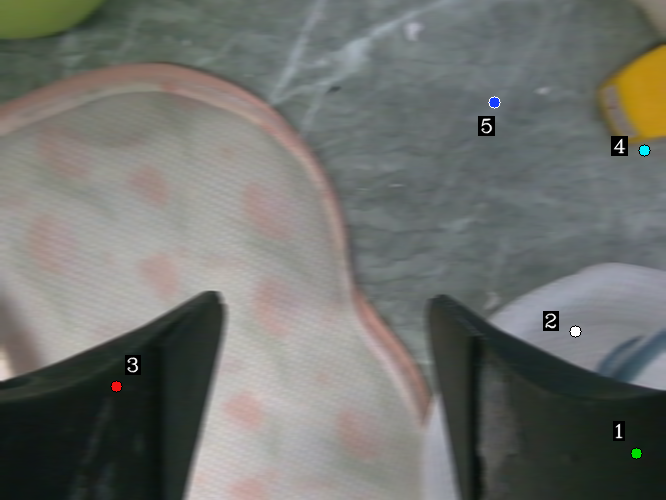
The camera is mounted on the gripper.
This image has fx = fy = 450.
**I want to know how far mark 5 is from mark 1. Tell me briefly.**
About 22 cm.

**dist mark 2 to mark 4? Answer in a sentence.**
They're about 12 cm apart.

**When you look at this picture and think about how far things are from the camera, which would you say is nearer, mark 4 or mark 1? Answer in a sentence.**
That's mark 1.

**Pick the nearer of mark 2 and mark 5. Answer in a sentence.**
Mark 2 is the nearer one.

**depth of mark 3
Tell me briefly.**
8 cm from the camera.

